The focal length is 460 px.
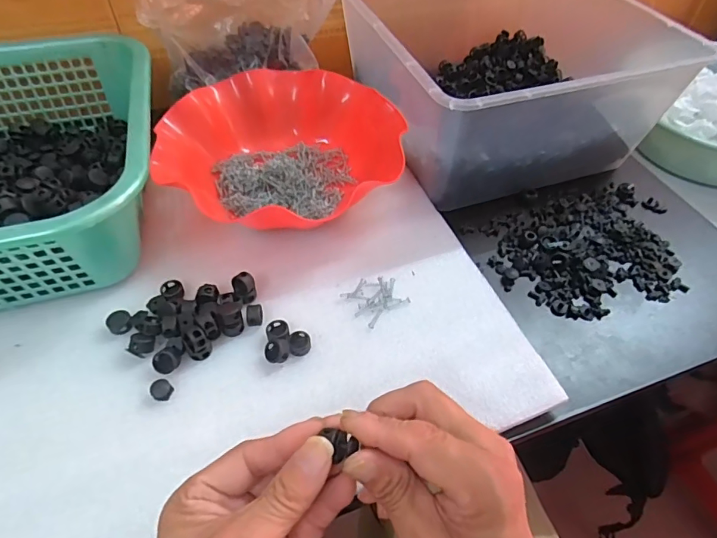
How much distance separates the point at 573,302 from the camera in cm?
40.0

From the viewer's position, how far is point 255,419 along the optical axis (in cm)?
32.5

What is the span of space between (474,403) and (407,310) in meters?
0.09

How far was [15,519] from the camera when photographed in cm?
28.7

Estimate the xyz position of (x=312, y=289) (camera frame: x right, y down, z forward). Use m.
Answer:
(-0.038, 0.017, 0.393)

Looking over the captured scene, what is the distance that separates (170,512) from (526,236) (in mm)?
356

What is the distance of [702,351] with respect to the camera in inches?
14.54

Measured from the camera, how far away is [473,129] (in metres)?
0.37

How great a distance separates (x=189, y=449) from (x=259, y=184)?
0.802 feet

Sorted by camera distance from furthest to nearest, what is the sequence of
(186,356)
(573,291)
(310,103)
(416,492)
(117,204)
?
(310,103) → (573,291) → (186,356) → (117,204) → (416,492)

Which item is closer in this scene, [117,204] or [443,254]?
[117,204]

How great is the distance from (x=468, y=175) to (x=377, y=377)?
0.689 feet

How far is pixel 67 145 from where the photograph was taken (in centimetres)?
48.8

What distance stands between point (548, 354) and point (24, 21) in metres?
0.59

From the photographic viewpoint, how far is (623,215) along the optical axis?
468mm

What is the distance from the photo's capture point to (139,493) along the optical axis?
29.6cm

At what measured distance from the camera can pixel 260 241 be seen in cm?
42.2

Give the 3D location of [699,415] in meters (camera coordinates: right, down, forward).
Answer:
(0.731, 0.312, 0.979)

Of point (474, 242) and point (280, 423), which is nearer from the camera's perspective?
point (280, 423)

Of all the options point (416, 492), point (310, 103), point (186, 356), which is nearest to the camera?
point (416, 492)

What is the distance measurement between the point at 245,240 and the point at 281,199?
55 millimetres

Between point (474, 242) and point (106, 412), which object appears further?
point (474, 242)

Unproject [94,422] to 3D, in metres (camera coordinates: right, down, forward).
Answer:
(-0.176, 0.102, 0.322)
